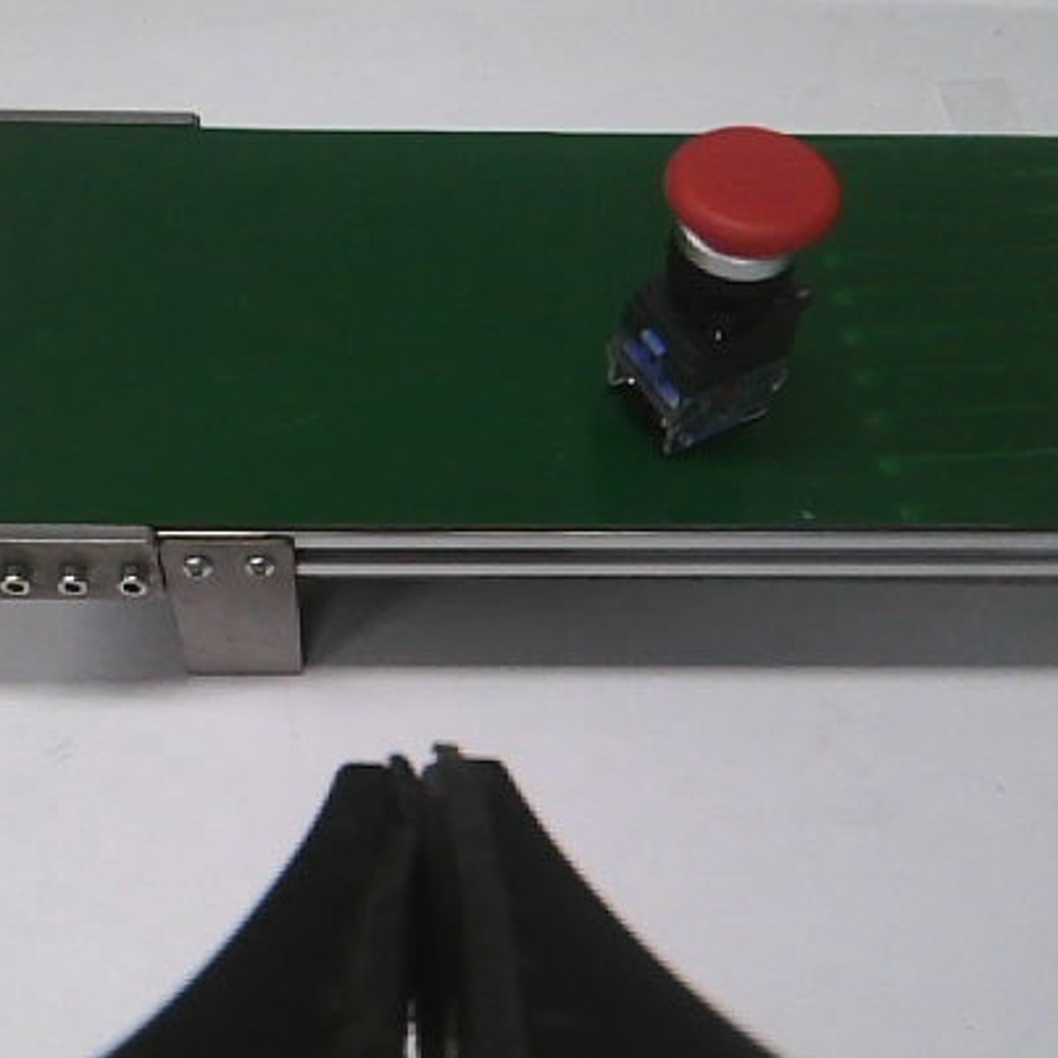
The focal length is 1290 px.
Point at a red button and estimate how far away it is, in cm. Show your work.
Pixel: (751, 188)
Edges: (667, 192), (840, 192)
Span in the image = 840 − 667 = 173 px
Actual span ≈ 3.7 cm
Depth = focal length × actual span ÷ span in the image = 1290 × 3.7 ÷ 173 = 27.6 cm
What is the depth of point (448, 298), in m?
0.363
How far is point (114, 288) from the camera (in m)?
0.361
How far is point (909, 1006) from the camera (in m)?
0.327
